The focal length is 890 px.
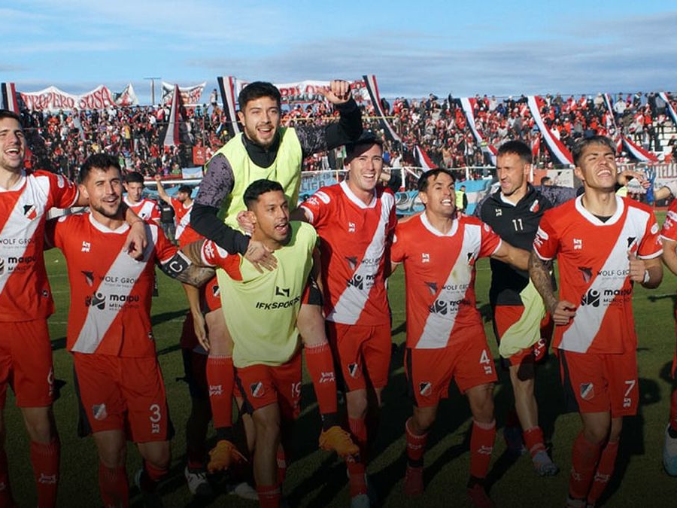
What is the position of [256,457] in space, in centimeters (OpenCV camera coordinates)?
(-52, 128, 561)

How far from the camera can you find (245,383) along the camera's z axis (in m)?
5.72

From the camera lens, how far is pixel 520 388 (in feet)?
23.9

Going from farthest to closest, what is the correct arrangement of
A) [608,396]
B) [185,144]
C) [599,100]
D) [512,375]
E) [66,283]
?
1. [599,100]
2. [185,144]
3. [66,283]
4. [512,375]
5. [608,396]

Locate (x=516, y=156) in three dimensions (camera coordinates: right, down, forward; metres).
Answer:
(1.56, -0.85, 7.78)

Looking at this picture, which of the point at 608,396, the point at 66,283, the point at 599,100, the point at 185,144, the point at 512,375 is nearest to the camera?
the point at 608,396

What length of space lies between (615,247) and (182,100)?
39.7m

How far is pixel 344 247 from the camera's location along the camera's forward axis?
6625 millimetres

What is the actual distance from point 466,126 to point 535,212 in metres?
39.7

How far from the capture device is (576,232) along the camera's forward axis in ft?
18.9

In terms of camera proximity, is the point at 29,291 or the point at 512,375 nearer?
the point at 29,291

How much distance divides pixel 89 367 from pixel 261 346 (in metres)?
1.14

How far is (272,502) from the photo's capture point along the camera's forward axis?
5.52m

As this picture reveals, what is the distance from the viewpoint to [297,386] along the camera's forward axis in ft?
19.3

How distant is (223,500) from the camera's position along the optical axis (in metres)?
6.45

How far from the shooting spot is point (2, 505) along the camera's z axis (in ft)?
19.1

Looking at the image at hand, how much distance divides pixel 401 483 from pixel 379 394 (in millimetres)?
680

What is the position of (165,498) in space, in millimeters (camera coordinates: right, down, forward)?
(-1264, 1790, 6536)

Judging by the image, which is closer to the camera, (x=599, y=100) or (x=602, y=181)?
(x=602, y=181)

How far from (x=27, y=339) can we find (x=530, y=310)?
4.00 meters

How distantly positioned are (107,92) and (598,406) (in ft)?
148

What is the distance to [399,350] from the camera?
39.3ft
